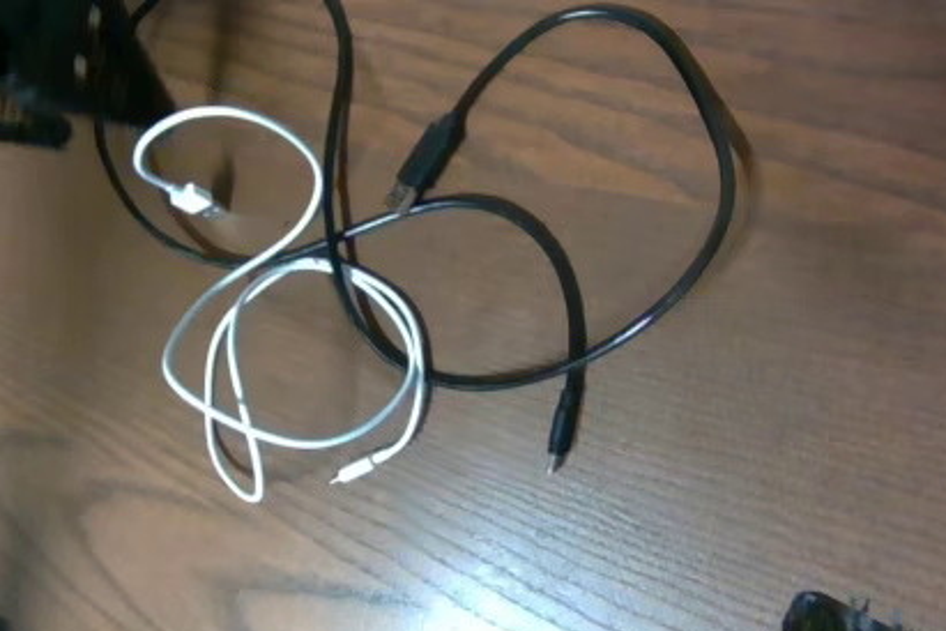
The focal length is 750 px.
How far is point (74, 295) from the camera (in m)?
0.410
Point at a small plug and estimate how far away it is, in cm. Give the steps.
Position in the image: (440, 139)
Edges: (394, 211), (457, 115)
Span in pixels = √((457 - 394)² + (211 - 115)²) = 115 px
True span ≈ 4.6 cm
Depth = focal length × true span / span in pixels = 750 × 4.6 / 115 = 30.0 cm
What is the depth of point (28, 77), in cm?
26.9
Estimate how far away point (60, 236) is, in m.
0.416
